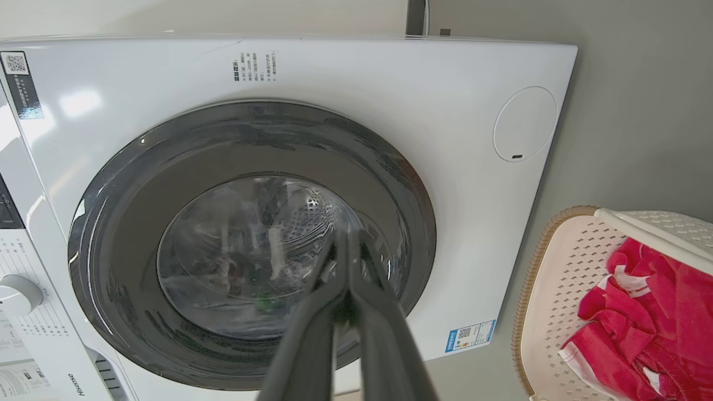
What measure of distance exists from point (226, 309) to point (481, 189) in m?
0.426

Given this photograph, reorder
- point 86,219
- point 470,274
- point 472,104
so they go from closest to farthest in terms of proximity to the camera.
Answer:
point 86,219 < point 472,104 < point 470,274

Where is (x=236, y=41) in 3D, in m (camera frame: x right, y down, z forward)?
(-0.125, -0.164, 0.349)

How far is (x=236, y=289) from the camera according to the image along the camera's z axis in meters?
0.509

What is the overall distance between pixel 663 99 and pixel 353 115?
0.345 metres

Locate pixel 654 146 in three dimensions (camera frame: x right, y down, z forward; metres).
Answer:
(0.340, -0.061, 0.389)

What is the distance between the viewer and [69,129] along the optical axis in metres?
0.345

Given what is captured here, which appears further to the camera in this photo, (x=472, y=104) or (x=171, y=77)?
(x=472, y=104)

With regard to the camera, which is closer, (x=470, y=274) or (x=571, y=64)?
(x=571, y=64)

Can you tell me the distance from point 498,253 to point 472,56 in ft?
1.068

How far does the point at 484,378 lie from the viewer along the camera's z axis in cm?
78.4

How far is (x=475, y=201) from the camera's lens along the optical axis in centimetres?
51.6

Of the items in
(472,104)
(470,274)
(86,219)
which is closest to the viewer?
(86,219)

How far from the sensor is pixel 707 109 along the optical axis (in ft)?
1.094

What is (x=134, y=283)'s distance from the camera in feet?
1.337

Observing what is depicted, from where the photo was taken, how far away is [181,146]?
13.41 inches

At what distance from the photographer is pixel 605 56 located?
439 mm

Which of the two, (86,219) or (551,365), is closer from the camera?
(86,219)

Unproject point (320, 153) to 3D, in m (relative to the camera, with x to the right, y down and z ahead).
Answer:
(-0.043, -0.054, 0.391)

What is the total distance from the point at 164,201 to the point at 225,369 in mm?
297

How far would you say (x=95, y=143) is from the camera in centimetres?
35.7

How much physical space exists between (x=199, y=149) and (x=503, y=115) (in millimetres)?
382

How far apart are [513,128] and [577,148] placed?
0.341ft
